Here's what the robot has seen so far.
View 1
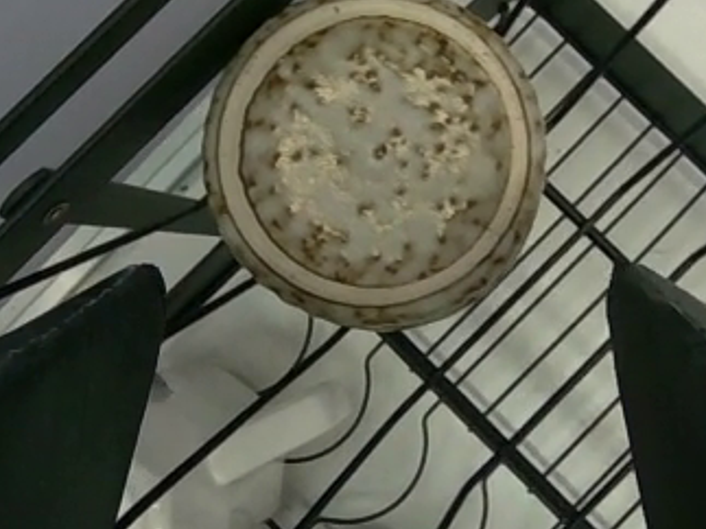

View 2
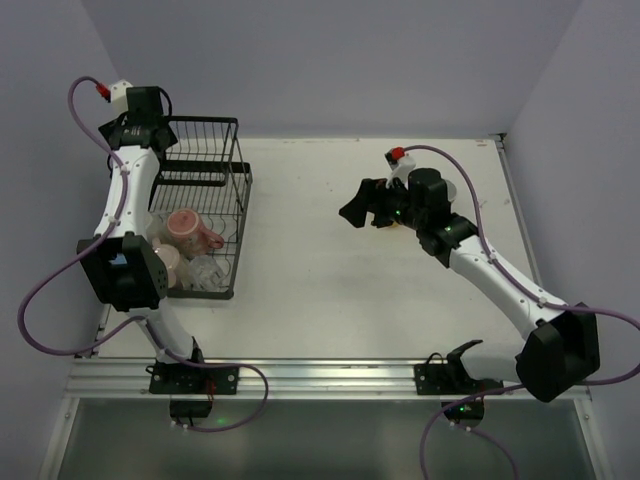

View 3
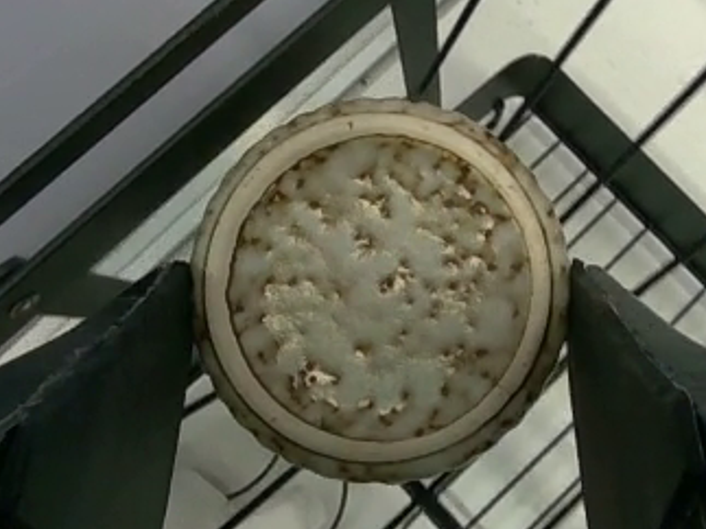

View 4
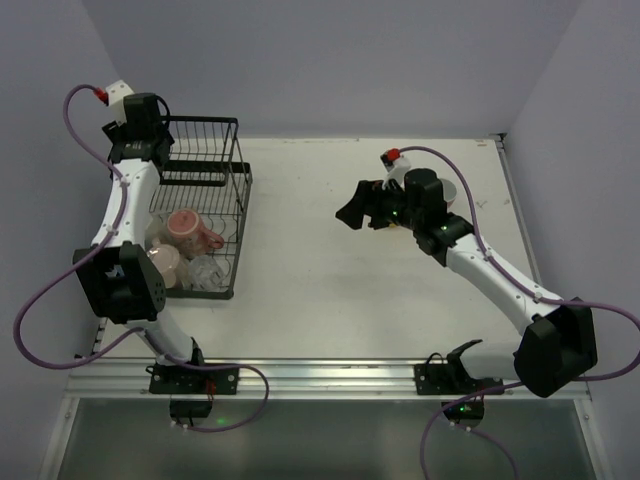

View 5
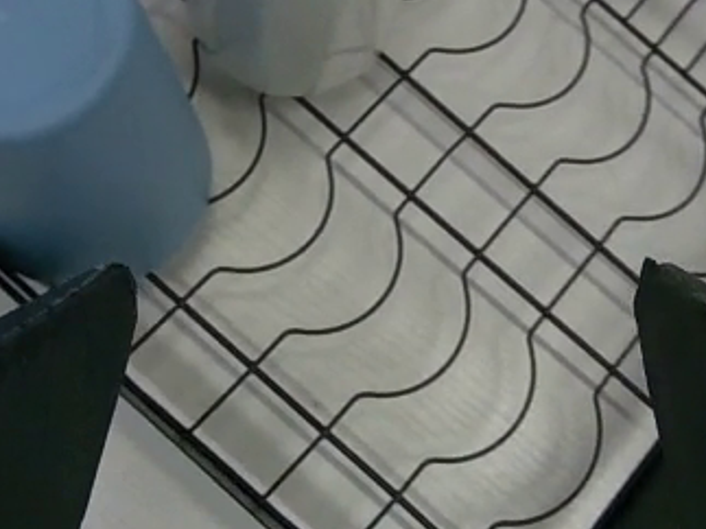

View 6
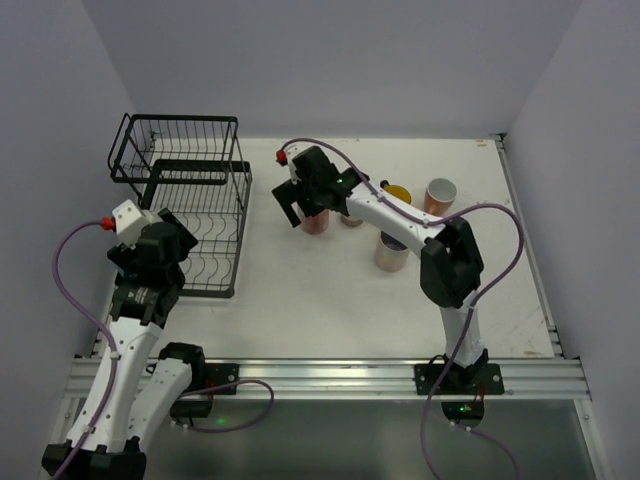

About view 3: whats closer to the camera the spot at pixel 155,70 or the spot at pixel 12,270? The spot at pixel 155,70.
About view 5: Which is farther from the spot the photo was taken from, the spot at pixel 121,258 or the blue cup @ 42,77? The spot at pixel 121,258.
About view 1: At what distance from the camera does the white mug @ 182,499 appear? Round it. 27 centimeters.
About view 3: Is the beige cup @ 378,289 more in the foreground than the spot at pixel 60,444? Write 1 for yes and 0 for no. 0
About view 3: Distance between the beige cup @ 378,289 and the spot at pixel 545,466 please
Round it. 24 centimeters.
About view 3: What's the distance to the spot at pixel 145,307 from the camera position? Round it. 13 centimeters.
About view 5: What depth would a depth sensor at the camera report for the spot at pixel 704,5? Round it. 38 centimeters.
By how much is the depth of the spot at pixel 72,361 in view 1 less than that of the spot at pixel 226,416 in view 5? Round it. 20 centimeters.
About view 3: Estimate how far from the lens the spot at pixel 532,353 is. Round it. 14 centimeters.
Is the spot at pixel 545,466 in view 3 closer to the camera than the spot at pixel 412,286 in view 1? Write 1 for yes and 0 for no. 0
